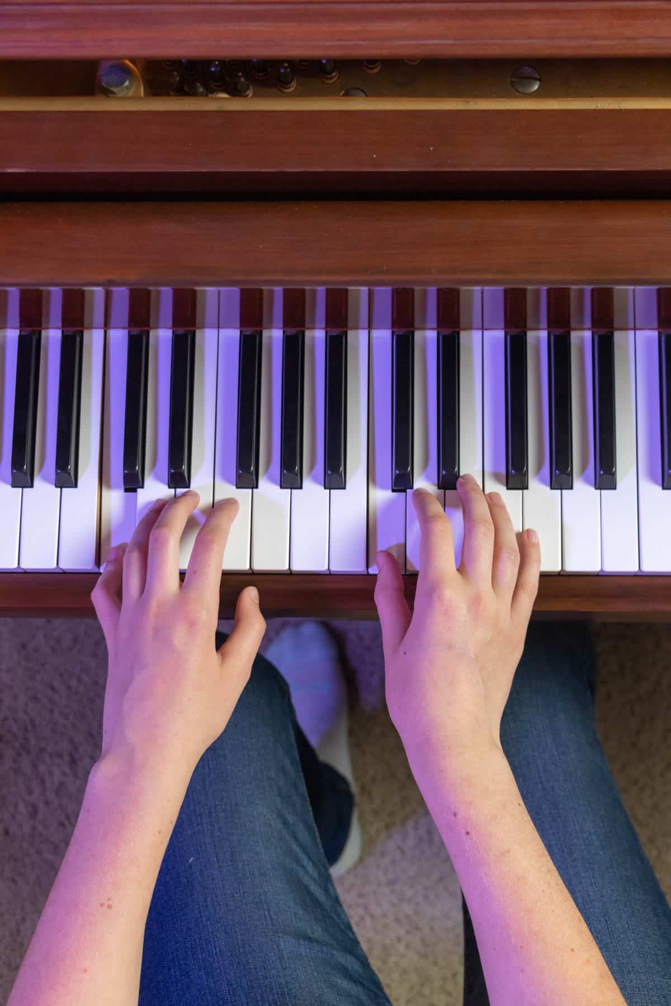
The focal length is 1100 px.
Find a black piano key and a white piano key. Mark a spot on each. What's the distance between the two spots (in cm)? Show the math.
Black piano key: at (560, 387), depth ~ 65.0 cm
White piano key: at (380, 441), depth ~ 65.9 cm
Offset in the image plane ~ 10.9 cm
Depth offset = 65.9 - 65.0 = 0.9 cm
Distance = sqrt(offset in the image plane**2 + depth offset**2) = sqrt(10.9**2 + 0.9**2) = 10.9 cm
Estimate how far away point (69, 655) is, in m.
0.96
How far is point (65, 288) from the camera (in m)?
0.60
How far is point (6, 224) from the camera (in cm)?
59.3
